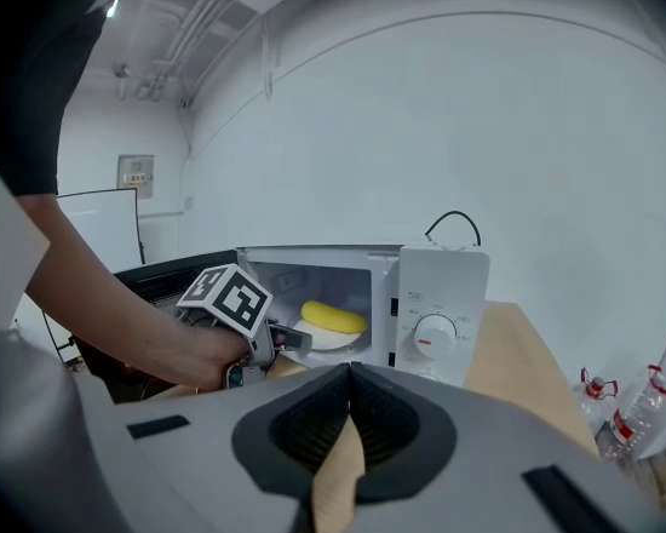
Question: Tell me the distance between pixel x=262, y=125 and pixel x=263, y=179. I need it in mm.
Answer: 387 mm

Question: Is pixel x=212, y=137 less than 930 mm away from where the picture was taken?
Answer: no

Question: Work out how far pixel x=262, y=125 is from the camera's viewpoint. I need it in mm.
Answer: 1006 mm

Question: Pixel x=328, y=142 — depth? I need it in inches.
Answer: 30.5 in

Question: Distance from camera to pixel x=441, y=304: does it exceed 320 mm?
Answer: no

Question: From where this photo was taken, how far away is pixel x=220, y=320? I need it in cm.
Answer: 17.1 cm

